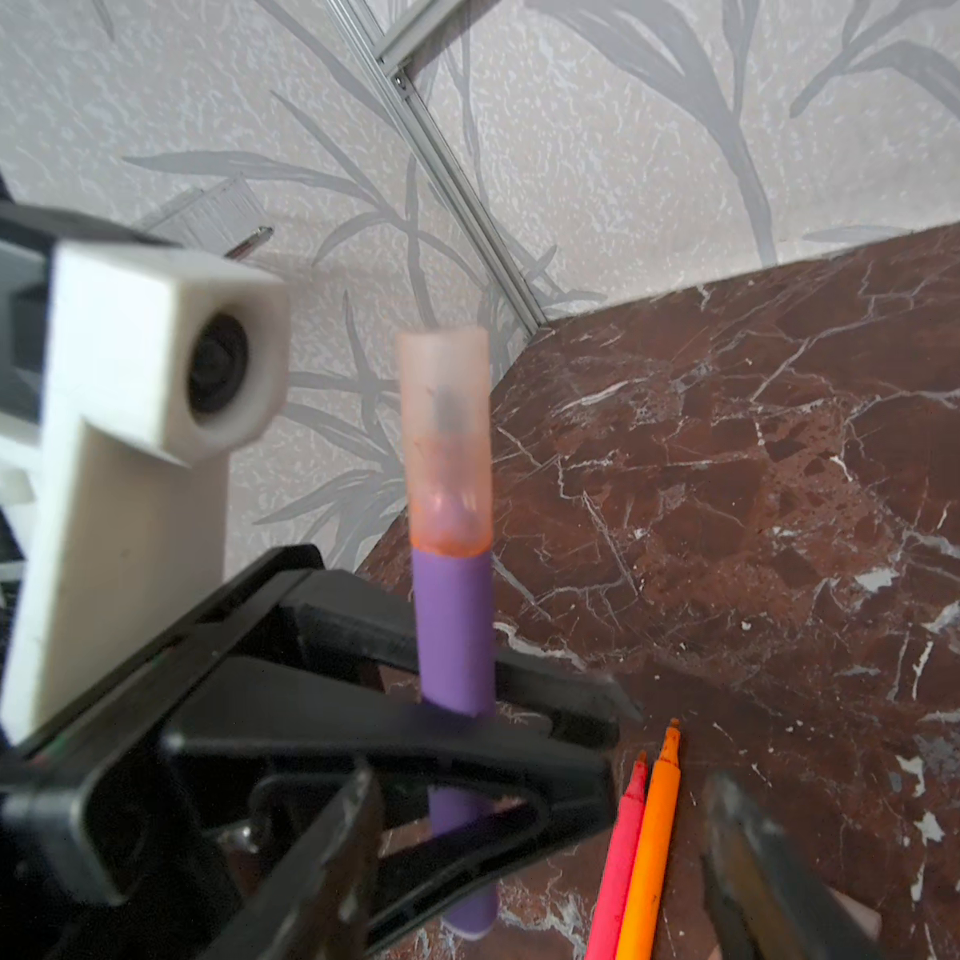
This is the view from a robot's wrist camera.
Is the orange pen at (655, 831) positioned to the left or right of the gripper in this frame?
I'd say right.
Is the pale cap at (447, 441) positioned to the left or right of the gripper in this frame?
I'd say left.
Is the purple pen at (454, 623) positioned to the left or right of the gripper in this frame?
I'd say left.
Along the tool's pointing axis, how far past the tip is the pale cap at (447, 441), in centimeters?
2.0 cm ahead.
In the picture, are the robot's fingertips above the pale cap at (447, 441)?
No.
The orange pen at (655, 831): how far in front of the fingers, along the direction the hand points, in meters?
That'd be 0.113 m.
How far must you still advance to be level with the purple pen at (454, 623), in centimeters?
1.6 cm forward.
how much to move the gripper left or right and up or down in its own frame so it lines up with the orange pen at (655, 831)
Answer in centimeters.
Move 6.6 cm right and 19.0 cm down.
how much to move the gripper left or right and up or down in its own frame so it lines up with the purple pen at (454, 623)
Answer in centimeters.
You'd move 1.3 cm left and 2.2 cm up.
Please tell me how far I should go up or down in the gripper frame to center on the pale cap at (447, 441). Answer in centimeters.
Move 5.4 cm up.
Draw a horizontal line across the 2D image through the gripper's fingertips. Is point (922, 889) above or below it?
Point (922, 889) appears below the gripper's fingertips in the 2D image.
